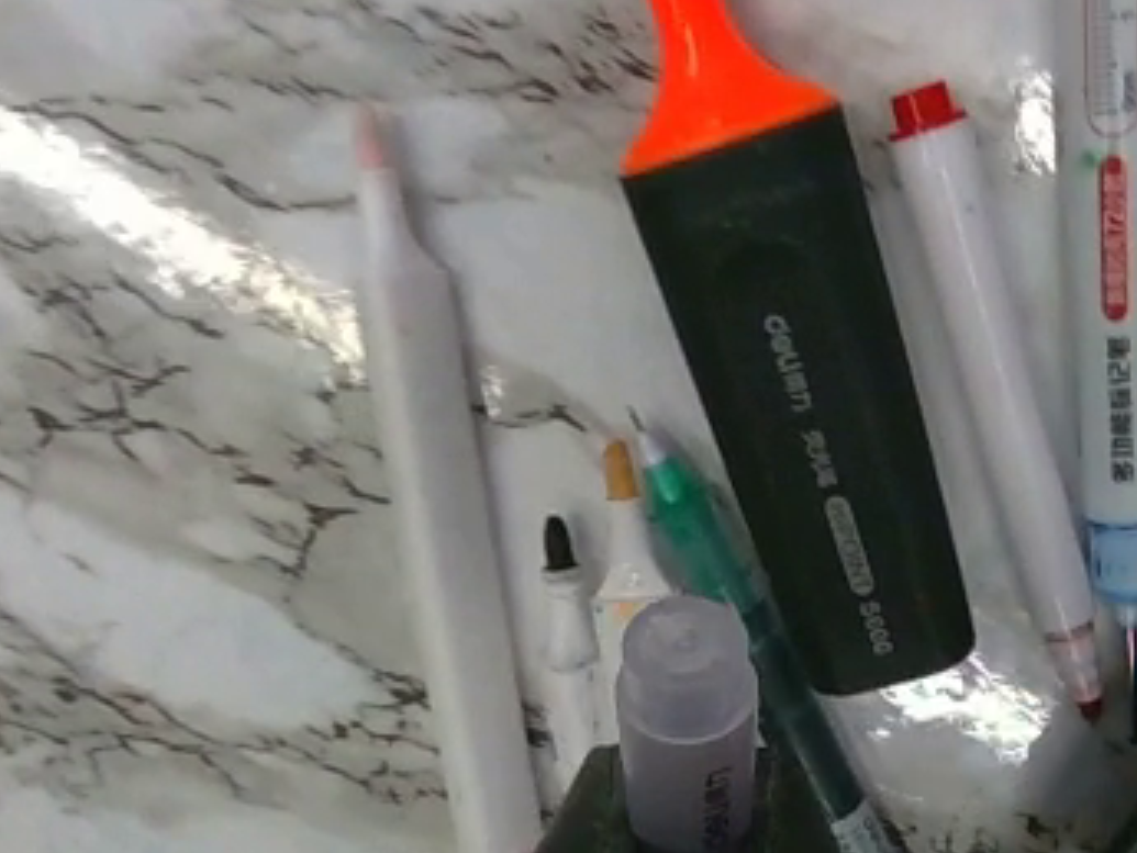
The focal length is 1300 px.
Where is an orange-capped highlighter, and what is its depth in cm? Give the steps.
Pixel: (739, 176)
Endpoints: (674, 319), (879, 258)
Apparent span = √((879 - 674)² + (319 - 258)²) = 214 px
Physical span ≈ 2.6 cm
Distance = focal length × physical span / apparent span = 1300 × 2.6 / 214 = 15.8 cm
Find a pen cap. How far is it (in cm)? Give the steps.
Pixel: (690, 683)
Endpoints: (621, 726), (753, 726)
Apparent span = 753 - 621 = 132 px
Physical span ≈ 1.1 cm
Distance = focal length × physical span / apparent span = 1300 × 1.1 / 132 = 10.8 cm
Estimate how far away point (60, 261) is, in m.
0.175
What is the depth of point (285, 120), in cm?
16.5
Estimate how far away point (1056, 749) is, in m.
0.188
